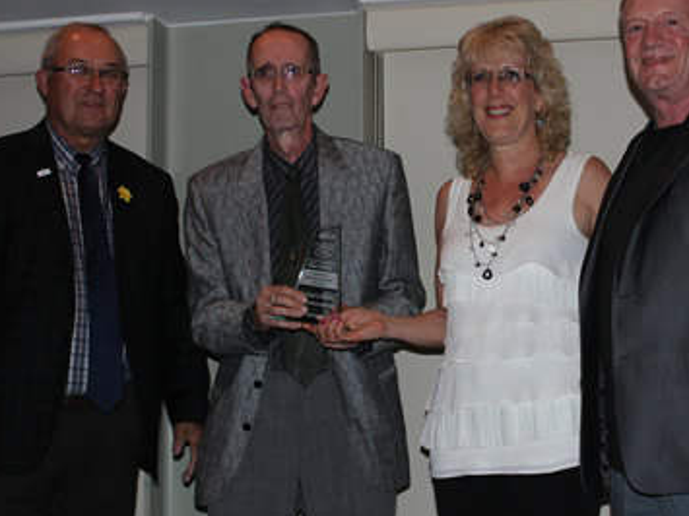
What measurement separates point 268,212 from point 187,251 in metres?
0.29

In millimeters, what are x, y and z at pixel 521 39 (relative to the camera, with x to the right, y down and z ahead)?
(457, -565, 2869)

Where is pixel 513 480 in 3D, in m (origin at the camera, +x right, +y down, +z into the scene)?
(0.40, 0.52, 2.59)

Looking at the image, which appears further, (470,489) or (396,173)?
(396,173)

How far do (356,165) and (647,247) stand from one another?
1.08m

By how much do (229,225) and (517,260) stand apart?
883 mm

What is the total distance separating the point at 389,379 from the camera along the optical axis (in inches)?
122

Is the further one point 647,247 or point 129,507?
point 129,507

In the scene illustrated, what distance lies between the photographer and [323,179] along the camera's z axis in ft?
10.3

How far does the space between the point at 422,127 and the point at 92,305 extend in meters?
1.35

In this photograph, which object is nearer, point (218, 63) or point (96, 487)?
point (96, 487)

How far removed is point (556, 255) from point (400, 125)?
1361 mm

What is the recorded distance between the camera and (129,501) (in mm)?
3204

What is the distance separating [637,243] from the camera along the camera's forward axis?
2304 mm

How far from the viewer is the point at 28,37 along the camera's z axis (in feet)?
13.6

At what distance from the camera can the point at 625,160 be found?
257 cm

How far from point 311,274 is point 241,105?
1.35 metres

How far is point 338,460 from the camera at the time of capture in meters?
2.94

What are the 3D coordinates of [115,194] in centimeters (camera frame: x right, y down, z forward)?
(-69, -19, 338)

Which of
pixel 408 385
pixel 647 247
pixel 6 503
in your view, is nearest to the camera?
pixel 647 247

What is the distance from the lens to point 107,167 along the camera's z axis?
3.42 meters

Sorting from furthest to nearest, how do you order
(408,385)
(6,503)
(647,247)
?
1. (408,385)
2. (6,503)
3. (647,247)

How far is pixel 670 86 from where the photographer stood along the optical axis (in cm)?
246
